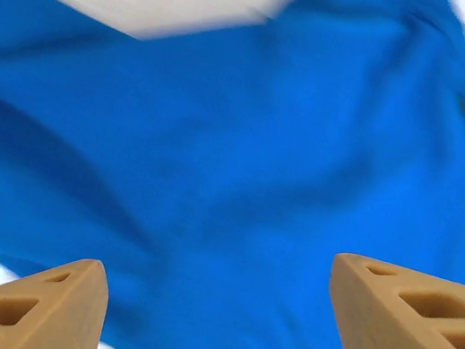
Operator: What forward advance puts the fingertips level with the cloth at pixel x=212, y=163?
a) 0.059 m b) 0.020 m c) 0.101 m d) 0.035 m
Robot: c) 0.101 m
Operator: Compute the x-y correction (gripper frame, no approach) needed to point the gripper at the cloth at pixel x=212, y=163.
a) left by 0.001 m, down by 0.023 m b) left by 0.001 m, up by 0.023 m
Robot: a) left by 0.001 m, down by 0.023 m
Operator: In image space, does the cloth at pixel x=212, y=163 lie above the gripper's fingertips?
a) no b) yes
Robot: b) yes
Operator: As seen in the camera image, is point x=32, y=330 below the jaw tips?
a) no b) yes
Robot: b) yes
